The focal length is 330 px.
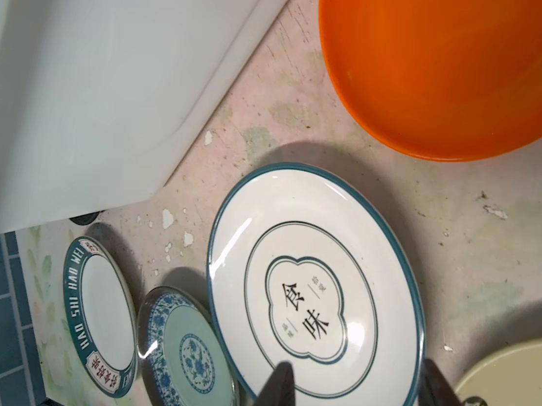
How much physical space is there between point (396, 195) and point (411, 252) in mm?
32

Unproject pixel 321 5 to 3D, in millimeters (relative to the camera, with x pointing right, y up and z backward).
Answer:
(29, 102, -175)

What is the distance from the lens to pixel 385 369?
7.79 inches

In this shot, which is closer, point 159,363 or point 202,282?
point 202,282

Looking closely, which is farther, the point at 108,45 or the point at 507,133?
the point at 108,45

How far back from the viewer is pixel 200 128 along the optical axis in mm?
281

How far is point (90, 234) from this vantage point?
482 millimetres

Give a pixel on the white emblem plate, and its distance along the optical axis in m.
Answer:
[315, 314], 0.237 m

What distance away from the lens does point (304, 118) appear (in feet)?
0.720

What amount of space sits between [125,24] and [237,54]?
7.3 cm

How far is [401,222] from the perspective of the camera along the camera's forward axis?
7.07 inches

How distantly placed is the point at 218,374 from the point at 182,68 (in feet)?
0.810

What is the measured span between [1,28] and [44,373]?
0.704m

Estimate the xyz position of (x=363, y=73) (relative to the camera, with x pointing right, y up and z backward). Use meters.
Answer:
(0.052, 0.067, -0.172)

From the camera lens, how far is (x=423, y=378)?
80 mm

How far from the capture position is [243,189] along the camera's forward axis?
0.798 feet

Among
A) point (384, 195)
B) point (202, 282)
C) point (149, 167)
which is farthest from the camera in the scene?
point (202, 282)

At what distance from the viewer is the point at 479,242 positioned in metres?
0.150
